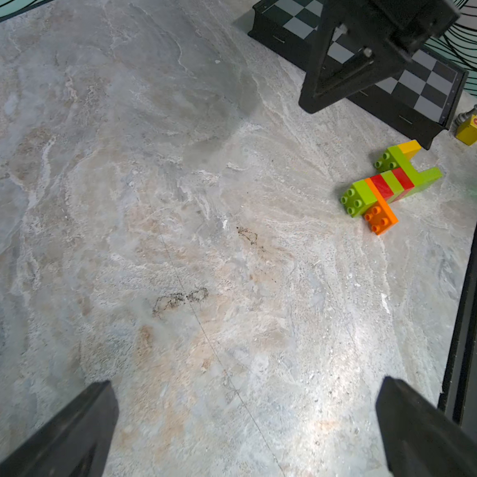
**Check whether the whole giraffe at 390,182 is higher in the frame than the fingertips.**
yes

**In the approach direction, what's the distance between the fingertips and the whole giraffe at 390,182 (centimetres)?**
roughly 28.1 cm

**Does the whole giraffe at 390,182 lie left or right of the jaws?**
right

